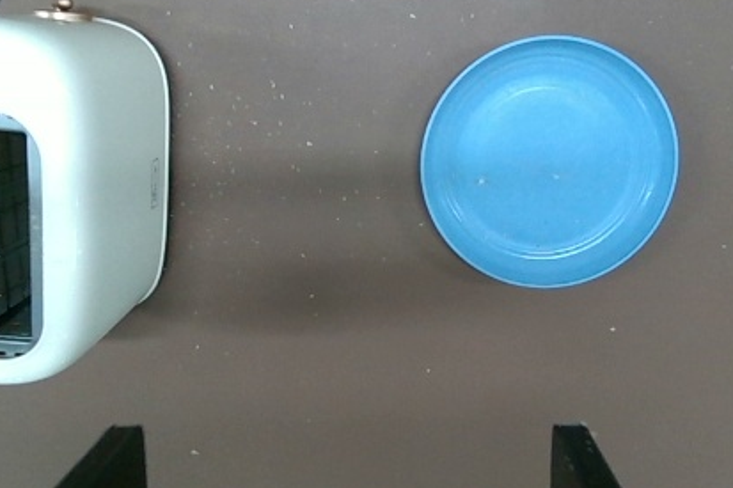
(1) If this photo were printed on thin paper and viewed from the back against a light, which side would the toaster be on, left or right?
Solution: Right.
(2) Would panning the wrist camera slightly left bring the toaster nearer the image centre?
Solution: Yes.
